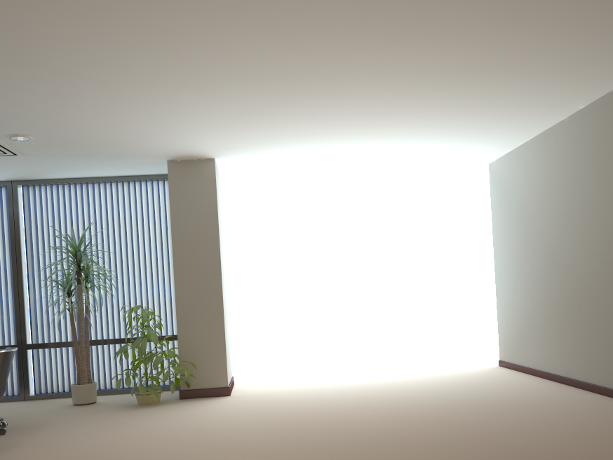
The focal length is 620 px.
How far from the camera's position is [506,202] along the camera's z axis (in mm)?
8777

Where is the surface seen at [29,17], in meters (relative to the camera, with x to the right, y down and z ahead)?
(-1.72, -1.31, 4.04)

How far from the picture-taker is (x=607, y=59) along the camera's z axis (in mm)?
5327

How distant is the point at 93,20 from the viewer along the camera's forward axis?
413 cm

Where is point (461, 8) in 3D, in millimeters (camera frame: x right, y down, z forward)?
(1021, -1445, 4240)

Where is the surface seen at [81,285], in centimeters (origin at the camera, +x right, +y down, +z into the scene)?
(-284, 70, 782)

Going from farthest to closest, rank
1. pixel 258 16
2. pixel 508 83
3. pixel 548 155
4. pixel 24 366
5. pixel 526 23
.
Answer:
pixel 24 366, pixel 548 155, pixel 508 83, pixel 526 23, pixel 258 16

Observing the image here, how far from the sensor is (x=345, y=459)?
4.37 meters

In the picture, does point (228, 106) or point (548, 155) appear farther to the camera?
point (548, 155)

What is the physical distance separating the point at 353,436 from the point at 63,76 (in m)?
3.73

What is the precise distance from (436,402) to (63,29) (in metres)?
4.84

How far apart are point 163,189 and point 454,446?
5.81m

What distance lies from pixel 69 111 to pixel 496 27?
12.4ft

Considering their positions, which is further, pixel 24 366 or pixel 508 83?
pixel 24 366

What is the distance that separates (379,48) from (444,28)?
521mm

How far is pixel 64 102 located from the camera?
564 centimetres

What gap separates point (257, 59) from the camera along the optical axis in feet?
16.1

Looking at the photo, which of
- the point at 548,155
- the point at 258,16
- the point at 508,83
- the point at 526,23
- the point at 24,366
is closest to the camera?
the point at 258,16

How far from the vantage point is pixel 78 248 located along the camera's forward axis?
25.5ft

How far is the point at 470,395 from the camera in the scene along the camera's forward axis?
22.0 feet

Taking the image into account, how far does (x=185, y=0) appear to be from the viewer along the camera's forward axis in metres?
3.93

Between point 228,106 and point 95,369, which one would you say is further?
point 95,369

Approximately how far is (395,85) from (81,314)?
15.8 ft
